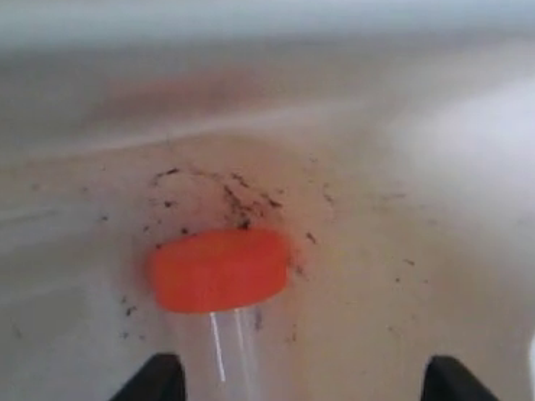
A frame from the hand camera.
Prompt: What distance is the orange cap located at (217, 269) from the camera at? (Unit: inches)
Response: Around 6.8 inches.

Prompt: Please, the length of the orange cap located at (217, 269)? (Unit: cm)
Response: Approximately 3.7 centimeters.

